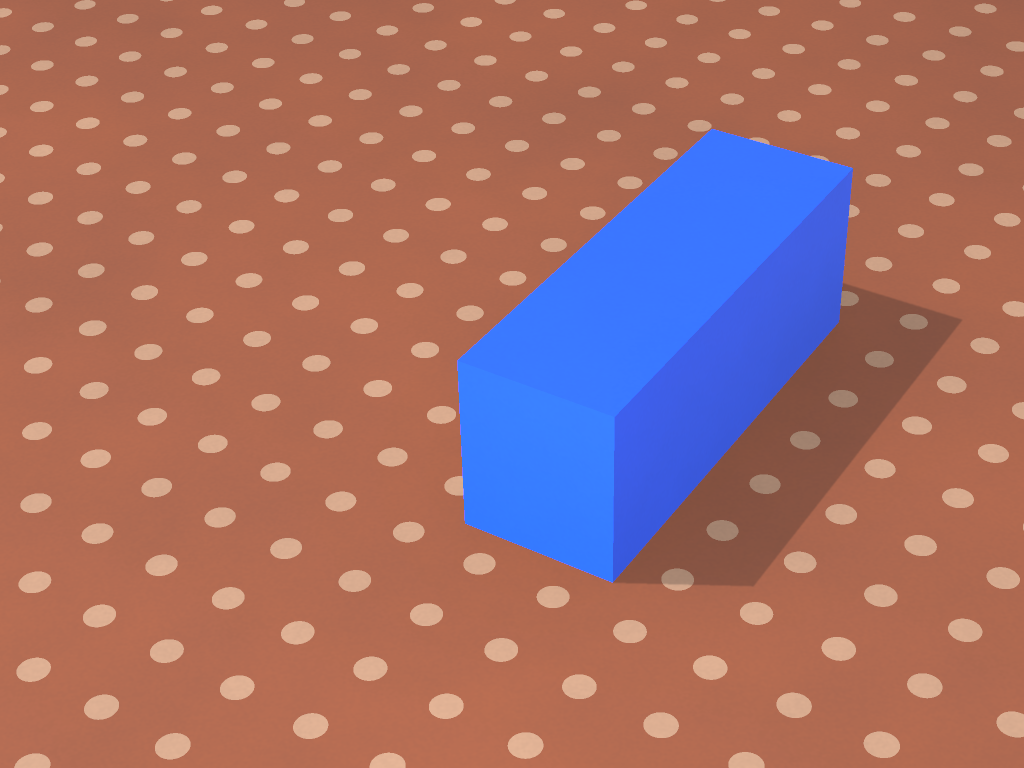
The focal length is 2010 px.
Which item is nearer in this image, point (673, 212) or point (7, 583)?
point (7, 583)

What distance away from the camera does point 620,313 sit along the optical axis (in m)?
0.348

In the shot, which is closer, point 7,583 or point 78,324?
point 7,583

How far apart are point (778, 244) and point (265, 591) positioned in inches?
4.37

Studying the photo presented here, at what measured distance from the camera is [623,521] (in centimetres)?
34.1

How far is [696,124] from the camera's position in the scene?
474 mm

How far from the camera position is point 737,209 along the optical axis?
0.375 m

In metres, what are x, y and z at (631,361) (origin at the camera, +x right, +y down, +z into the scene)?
(0.020, -0.004, 0.337)

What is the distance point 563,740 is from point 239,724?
2.04 inches

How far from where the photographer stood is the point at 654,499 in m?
0.350

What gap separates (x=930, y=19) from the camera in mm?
515

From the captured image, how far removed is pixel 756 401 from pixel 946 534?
1.81 inches

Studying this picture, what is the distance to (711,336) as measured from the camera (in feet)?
1.147

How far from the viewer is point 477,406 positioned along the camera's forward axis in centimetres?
34.1

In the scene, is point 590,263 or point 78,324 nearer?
point 590,263

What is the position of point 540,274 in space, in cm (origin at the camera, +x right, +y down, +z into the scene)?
(0.6, -2.3, 42.4)
